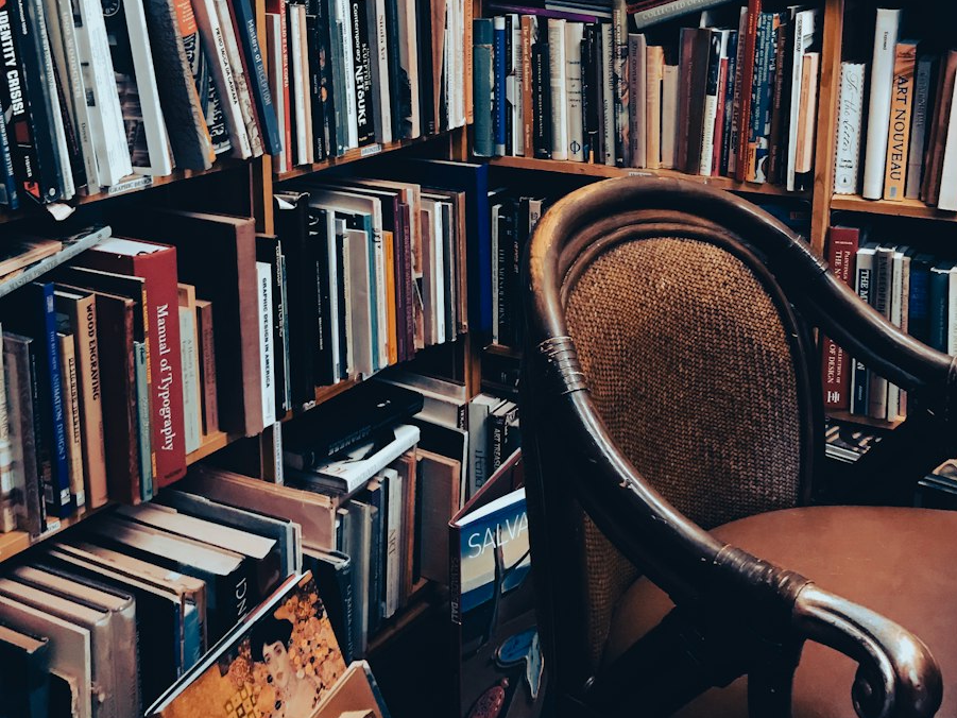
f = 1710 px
For my depth test, please say which of the spot at pixel <621, 690> and the large art book at <496, 619> is the farther object.

the large art book at <496, 619>

For my depth test, please say which of the spot at pixel <156, 419> and the spot at pixel <484, 131> is the farther object.

the spot at pixel <484, 131>

Depth of the curved chair backrest at <654, 386> from the viewer, in centimeters? A rough figure will do. Spell it out.

one hundred forty-seven centimetres

Tell me the distance between the curved chair backrest at <654, 386> and the large art book at <496, 619>. Answer in centimeters. A rough figure will do. Spell it out.

sixty centimetres

Find the real distance, not the image one, between the spot at pixel <156, 419> and the woven cane panel at <686, 388>. Answer in centimeters. A rough figure will do. Spell it out.

fifty-four centimetres

What is the distance between the camera and the woven cane panel at <686, 388>, in centimeters? A rough figure will do. Spell it out.

one hundred forty-nine centimetres

Say the depth of the spot at pixel <64, 662>. Answer in centimeters. A rough figure will do. Spell it out.

one hundred fifty-nine centimetres

Between the spot at pixel <64, 662> and the spot at pixel <621, 690>, what's the distance, in centimeters? A rough figure will do. Spell it out.

fifty-eight centimetres

